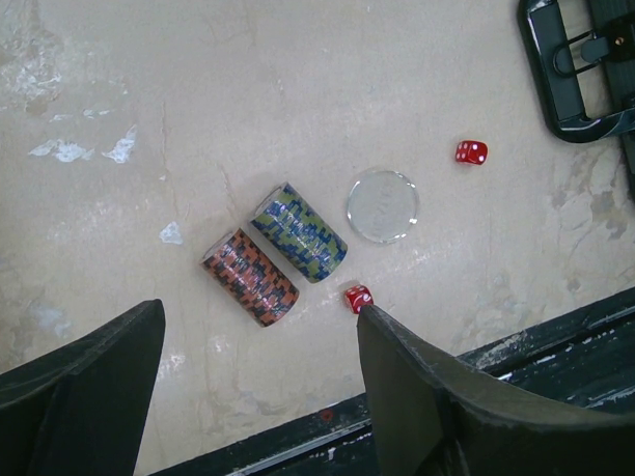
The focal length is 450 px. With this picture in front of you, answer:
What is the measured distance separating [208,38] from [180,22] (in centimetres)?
2.2

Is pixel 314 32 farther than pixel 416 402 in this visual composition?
Yes

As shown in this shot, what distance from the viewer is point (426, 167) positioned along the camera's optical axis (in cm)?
37.0

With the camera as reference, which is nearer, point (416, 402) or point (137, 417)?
point (416, 402)

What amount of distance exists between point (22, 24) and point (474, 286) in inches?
15.68

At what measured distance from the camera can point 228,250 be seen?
302 mm

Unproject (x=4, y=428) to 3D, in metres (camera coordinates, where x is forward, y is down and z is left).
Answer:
(0.058, 0.026, 0.043)

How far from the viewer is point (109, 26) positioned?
11.67 inches

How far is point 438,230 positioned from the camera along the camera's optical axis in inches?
15.00

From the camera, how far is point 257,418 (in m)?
0.37

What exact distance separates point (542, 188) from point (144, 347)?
1.230ft

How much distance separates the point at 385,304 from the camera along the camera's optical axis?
37.9 centimetres

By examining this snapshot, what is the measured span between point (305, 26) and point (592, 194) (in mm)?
290

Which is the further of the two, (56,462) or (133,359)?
(133,359)

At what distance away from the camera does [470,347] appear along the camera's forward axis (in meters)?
0.41

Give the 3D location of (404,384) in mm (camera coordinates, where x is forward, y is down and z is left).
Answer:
(94, 30, -18)

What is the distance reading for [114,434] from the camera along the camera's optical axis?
98 mm

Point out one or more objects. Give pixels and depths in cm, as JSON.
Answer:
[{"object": "case handle", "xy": [570, 78], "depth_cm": 36.7}]
